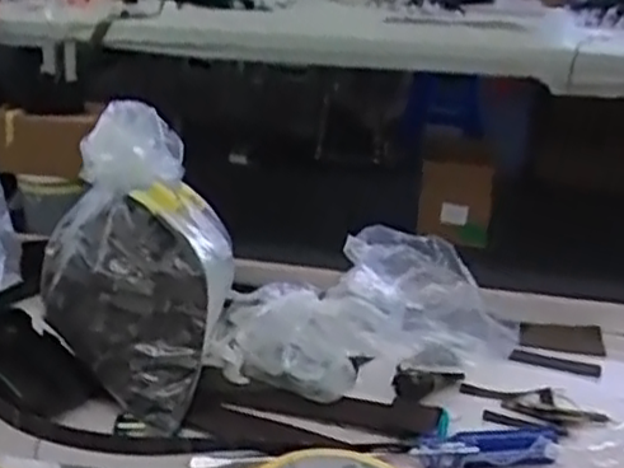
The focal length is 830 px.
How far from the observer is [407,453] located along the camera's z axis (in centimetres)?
52.2

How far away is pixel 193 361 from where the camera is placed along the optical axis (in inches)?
20.76

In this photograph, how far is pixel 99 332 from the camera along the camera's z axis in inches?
21.19

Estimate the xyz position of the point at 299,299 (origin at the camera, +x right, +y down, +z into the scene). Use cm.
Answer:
(-0.9, 4.8, 60.2)

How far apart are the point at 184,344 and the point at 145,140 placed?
15.2 centimetres

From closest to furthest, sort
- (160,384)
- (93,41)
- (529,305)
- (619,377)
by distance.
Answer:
(160,384)
(619,377)
(529,305)
(93,41)

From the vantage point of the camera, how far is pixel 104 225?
1.852 ft

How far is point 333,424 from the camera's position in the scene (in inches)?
22.15

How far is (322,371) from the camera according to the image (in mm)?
582

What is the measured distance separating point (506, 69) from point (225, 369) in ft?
7.762

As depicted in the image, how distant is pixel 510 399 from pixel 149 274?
0.277 meters

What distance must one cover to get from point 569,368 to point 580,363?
0.046 ft

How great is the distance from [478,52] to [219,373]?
2460mm

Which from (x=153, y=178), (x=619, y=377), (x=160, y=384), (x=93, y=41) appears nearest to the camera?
(x=160, y=384)

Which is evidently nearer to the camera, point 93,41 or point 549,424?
point 549,424

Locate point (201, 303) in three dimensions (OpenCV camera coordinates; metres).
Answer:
(-0.073, 0.046, 0.543)

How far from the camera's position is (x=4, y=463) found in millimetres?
480

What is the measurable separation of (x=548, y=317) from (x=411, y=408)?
20.0cm

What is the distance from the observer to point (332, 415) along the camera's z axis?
0.569m

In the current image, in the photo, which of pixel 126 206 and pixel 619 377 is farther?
pixel 619 377

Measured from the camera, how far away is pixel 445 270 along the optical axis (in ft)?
2.046

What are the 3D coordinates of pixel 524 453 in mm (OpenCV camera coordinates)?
(133, 137, 524)

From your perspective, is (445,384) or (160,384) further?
(445,384)
